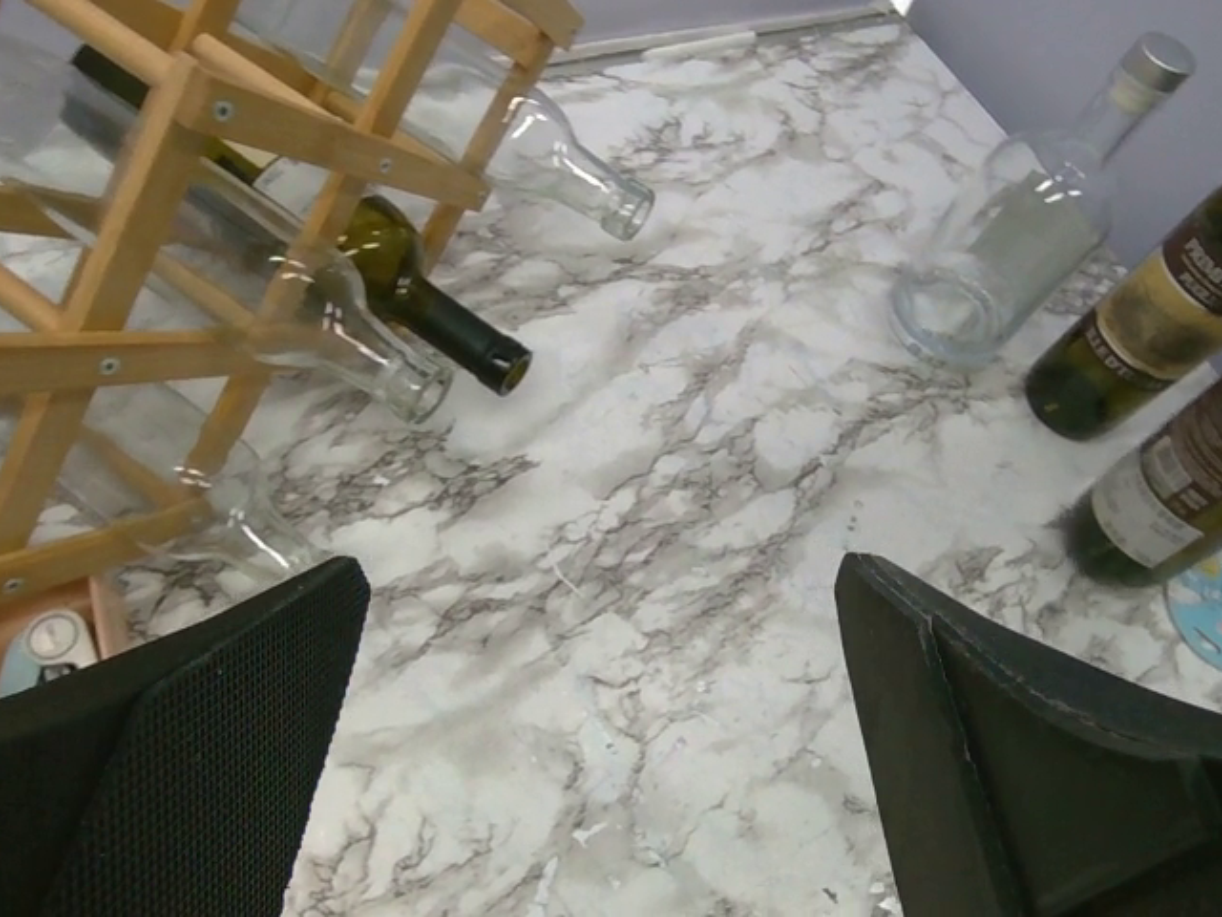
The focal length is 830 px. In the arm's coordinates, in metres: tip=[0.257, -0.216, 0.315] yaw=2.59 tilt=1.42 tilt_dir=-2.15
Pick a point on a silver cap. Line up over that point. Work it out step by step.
Silver cap: at (1158, 62)
Where the gripper would land: (488, 820)
Gap right in the image ≈ 0.296 m
Gap up in the image ≈ 0.334 m
Image right, in the arm's axes = (cos(yaw), sin(yaw)) = (cos(2.59), sin(2.59)) = (-0.852, 0.524)
Image up, in the arm's axes = (-sin(yaw), cos(yaw)) = (-0.524, -0.852)
Move = gap right × image right + gap up × image up = 0.296 × (-0.852, 0.524) + 0.334 × (-0.524, -0.852) = (-0.427, -0.129) m
Target = tip + move = (0.257, -0.216) + (-0.427, -0.129) = (-0.170, -0.345) m
Distance to move = √((-0.427)² + (-0.129)²) = 0.446 m
Already lined up (within 0.02 m)? 0.446 ≥ 0.02, so no
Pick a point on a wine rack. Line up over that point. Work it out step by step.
Wine rack: at (235, 94)
Where the gripper would land: (488, 820)
Gap right in the image ≈ -0.120 m
Gap up in the image ≈ 0.199 m
Image right, in the arm's axes = (cos(yaw), sin(yaw)) = (cos(2.59), sin(2.59)) = (-0.852, 0.524)
Image up, in the arm's axes = (-sin(yaw), cos(yaw)) = (-0.524, -0.852)
Move = gap right × image right + gap up × image up = -0.120 × (-0.852, 0.524) + 0.199 × (-0.524, -0.852) = (-0.002, -0.232) m
Target = tip + move = (0.257, -0.216) + (-0.002, -0.232) = (0.255, -0.448) m
Distance to move = √((-0.002)² + (-0.232)²) = 0.232 m
Already lined up (within 0.02 m)? 0.232 ≥ 0.02, so no
